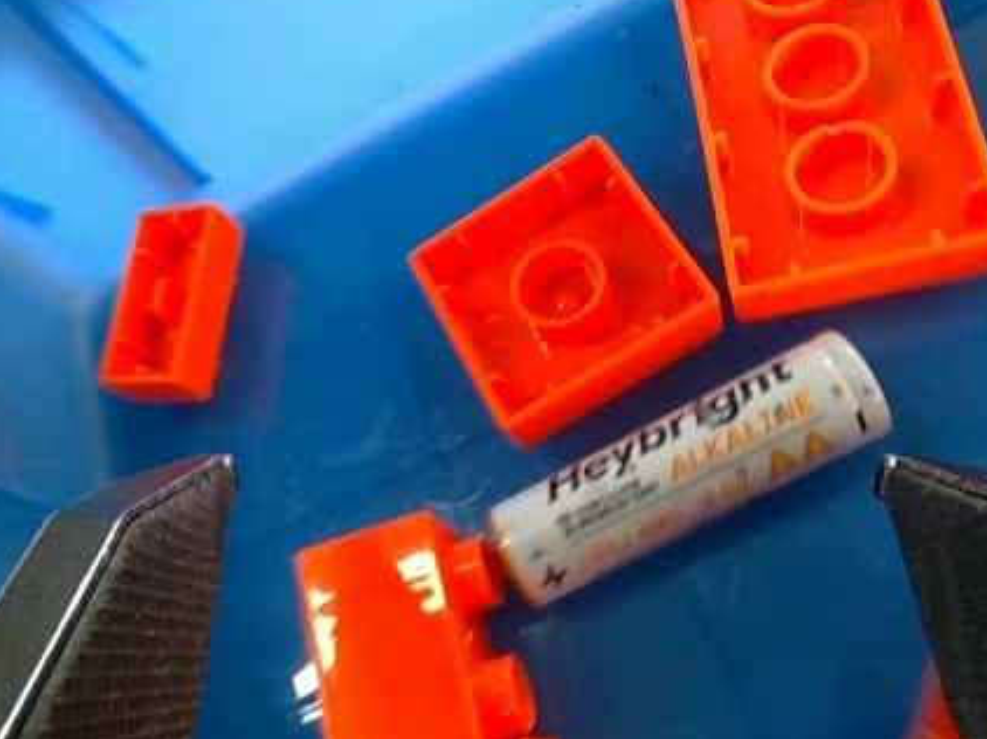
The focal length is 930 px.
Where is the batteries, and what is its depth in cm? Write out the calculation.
Pixel: (693, 468)
Edges: (507, 558), (873, 375)
Span in pixels = √((873 - 507)² + (558 - 375)²) = 409 px
Real span ≈ 5.4 cm
Depth = focal length × real span / span in pixels = 930 × 5.4 / 409 = 12.3 cm
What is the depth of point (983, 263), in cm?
12.0
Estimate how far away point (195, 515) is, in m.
0.090
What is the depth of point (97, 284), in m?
0.191
